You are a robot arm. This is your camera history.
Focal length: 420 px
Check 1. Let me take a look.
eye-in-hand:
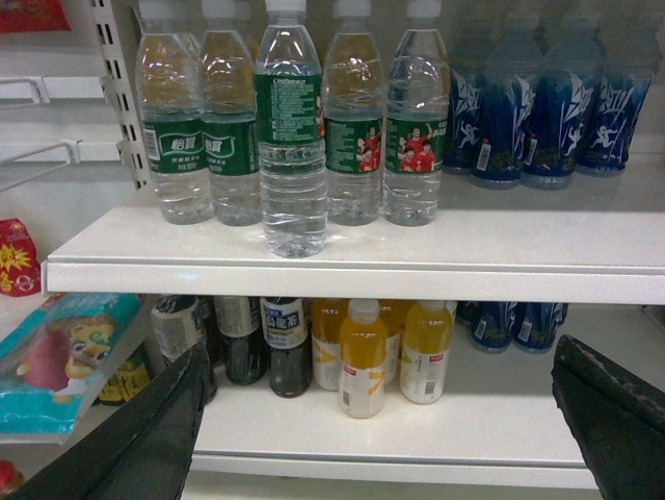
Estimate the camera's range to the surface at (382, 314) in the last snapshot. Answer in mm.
570
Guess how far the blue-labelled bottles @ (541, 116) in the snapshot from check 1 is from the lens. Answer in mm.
547
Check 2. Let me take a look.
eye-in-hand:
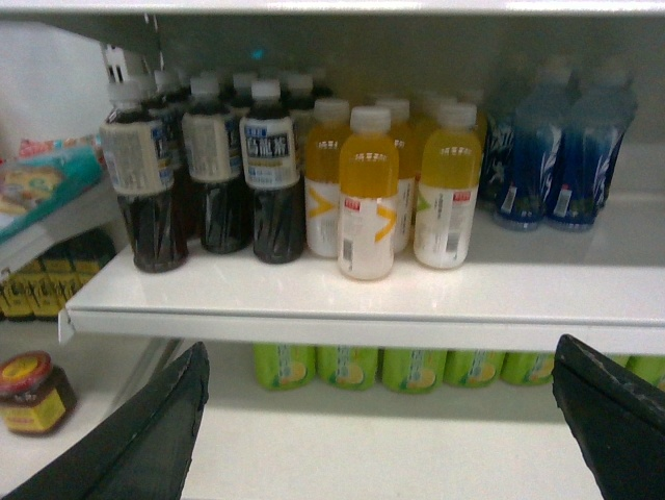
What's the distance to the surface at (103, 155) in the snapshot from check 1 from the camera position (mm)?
685
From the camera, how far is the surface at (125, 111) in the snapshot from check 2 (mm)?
422
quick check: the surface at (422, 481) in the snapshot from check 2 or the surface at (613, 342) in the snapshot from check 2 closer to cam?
surface at (613, 342) in the snapshot from check 2
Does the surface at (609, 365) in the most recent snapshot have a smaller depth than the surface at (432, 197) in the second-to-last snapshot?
yes
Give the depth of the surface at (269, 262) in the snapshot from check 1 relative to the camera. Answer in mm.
406
